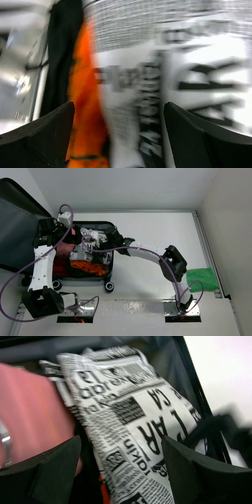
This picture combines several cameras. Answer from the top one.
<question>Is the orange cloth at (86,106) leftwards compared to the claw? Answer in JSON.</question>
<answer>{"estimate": true}</answer>
